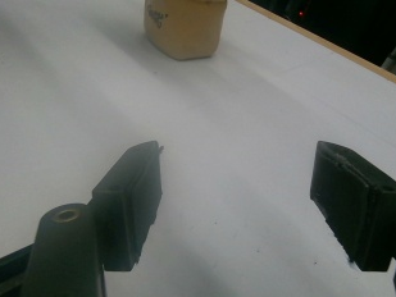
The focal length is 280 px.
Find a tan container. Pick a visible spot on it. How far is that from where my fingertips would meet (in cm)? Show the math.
Where the fingertips would meet: at (236, 169), depth ≈ 11.2 cm
Tan container: at (185, 24), depth ≈ 25.3 cm
Forward = object depth − fingertip depth = 25.3 − 11.2 = 14.1 cm
Right of the fingertips ≈ -3.6 cm
Down from the fingertips ≈ -12.3 cm
Total distance = √(forward² + right² + down²) = √(14.1² + (-3.6)² + (-12.3)²) = 19.1 cm
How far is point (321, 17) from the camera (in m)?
1.67
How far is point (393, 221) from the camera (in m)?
0.07
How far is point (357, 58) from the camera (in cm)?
45.6
